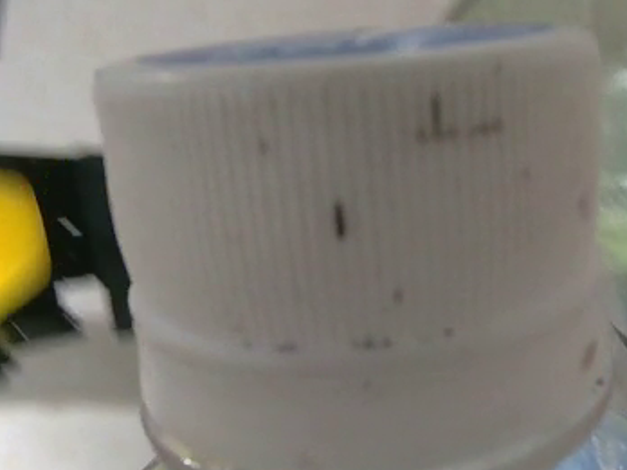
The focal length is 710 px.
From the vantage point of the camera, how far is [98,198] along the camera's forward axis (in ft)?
0.815

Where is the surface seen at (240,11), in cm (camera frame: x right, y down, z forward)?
(-6.9, -21.9, 74.1)

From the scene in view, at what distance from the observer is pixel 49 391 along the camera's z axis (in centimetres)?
71.0

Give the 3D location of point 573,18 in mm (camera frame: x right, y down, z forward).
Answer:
(185, -154, 499)

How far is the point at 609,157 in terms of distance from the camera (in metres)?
0.314

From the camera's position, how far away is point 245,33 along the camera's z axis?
747mm

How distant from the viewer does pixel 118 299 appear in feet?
0.803

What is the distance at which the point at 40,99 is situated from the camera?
0.665 meters

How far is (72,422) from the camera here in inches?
28.55

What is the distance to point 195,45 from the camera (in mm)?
725

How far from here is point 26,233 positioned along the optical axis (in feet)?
0.443

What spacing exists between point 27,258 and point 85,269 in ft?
0.365

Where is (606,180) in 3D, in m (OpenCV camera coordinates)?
(0.139, -0.026, 0.326)
